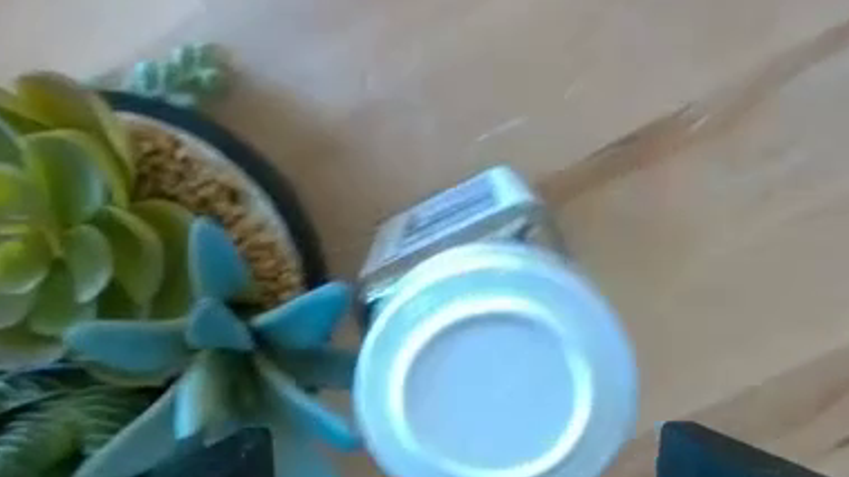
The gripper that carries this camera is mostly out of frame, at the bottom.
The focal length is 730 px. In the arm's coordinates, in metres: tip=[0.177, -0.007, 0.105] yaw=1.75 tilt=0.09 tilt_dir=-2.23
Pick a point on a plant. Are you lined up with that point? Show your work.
Plant: pixel (61, 256)
Spot straight below the gripper: (456, 433)
Offset right in the picture ≈ -0.078 m
Offset up in the picture ≈ 0.023 m
Picture right, in the arm's axes = (cos(yaw), sin(yaw)) = (cos(1.75), sin(1.75)) = (-0.178, 0.984)
Picture up, in the arm's axes = (-sin(yaw), cos(yaw)) = (-0.984, -0.178)
Move = offset right × picture right + offset up × picture up = -0.078 × (-0.178, 0.984) + 0.023 × (-0.984, -0.178) = (-0.009, -0.081) m
Target = tip + move = (0.177, -0.007) + (-0.009, -0.081) = (0.168, -0.088) m
Length of the move = √((-0.009)² + (-0.081)²) = 0.081 m
Lined up (within 0.02 m)? 0.081 ≥ 0.02, so no
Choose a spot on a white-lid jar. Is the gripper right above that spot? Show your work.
White-lid jar: pixel (496, 377)
Spot straight below the gripper: (456, 433)
Offset right in the picture ≈ 0.006 m
Offset up in the picture ≈ 0.009 m
Picture right, in the arm's axes = (cos(yaw), sin(yaw)) = (cos(1.75), sin(1.75)) = (-0.178, 0.984)
Picture up, in the arm's axes = (-sin(yaw), cos(yaw)) = (-0.984, -0.178)
Move = offset right × picture right + offset up × picture up = 0.006 × (-0.178, 0.984) + 0.009 × (-0.984, -0.178) = (-0.010, 0.004) m
Target = tip + move = (0.177, -0.007) + (-0.010, 0.004) = (0.167, -0.003) m
Length of the move = √((-0.010)² + 0.004²) = 0.011 m
Lined up (within 0.02 m)? 0.011 < 0.02, so yes
